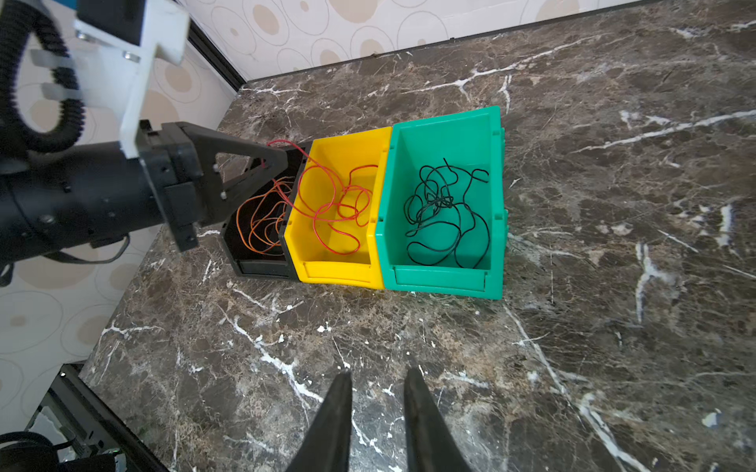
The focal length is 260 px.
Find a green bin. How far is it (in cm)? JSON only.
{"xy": [458, 143], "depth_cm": 31.5}
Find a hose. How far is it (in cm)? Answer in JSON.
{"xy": [67, 131], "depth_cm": 14.9}
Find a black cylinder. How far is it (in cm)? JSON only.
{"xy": [80, 199], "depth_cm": 15.4}
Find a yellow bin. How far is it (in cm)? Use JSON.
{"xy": [342, 153], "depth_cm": 37.3}
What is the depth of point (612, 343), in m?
0.23
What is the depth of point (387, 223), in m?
0.28
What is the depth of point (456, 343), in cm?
27.6
